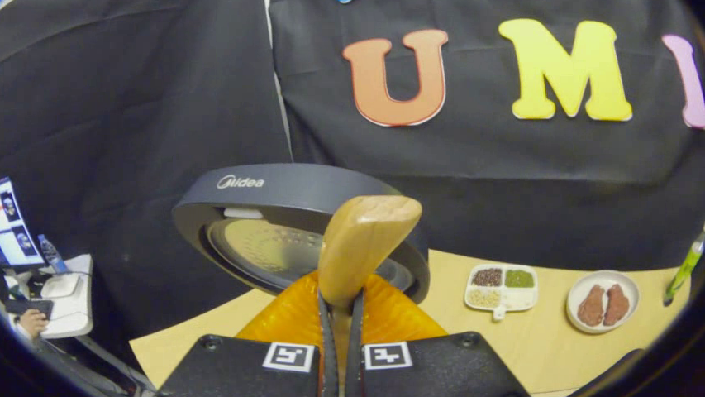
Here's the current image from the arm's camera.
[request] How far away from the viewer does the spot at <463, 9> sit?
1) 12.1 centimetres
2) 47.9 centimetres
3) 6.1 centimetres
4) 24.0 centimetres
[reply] 2
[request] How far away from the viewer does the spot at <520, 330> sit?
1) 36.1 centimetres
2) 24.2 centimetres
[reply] 1
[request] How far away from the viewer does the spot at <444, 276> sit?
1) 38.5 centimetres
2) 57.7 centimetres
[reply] 2
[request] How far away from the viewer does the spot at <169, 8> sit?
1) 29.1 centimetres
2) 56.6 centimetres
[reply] 2
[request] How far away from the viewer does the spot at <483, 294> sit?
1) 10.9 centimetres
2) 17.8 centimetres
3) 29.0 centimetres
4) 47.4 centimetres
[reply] 4
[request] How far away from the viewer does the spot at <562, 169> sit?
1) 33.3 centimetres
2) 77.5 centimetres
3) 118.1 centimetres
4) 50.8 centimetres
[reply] 4
